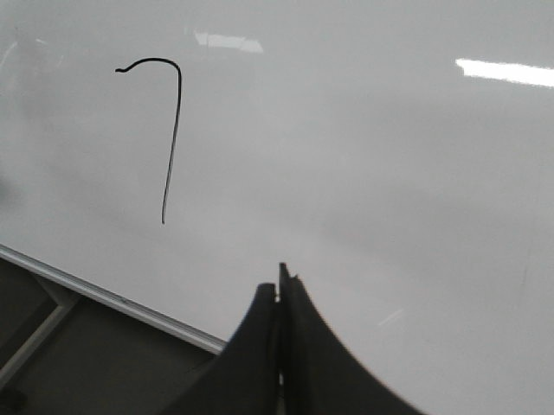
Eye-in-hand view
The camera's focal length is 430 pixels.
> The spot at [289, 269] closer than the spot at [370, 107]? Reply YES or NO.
NO
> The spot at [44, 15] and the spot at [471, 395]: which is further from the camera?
the spot at [44, 15]
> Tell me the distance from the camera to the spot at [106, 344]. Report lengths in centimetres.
roughly 114cm
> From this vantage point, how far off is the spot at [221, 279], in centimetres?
roughly 41cm
